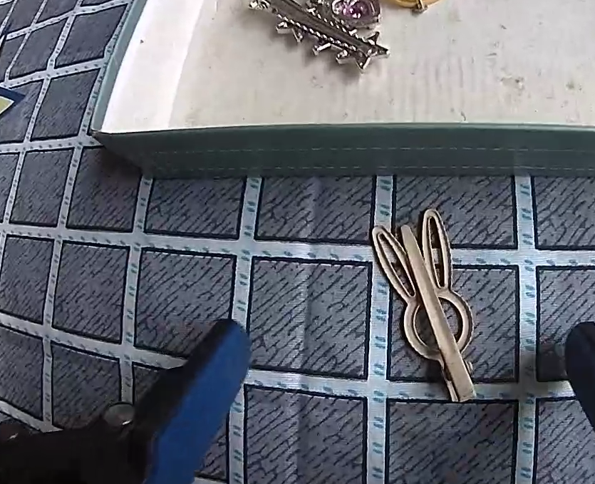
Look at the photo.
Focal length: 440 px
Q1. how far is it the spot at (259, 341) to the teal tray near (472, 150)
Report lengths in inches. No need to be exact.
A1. 3

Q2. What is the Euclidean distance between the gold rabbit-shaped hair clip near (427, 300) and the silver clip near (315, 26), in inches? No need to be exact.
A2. 4

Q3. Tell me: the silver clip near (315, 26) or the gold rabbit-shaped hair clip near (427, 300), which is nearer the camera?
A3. gold rabbit-shaped hair clip

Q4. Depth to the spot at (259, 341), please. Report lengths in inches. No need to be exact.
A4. 5

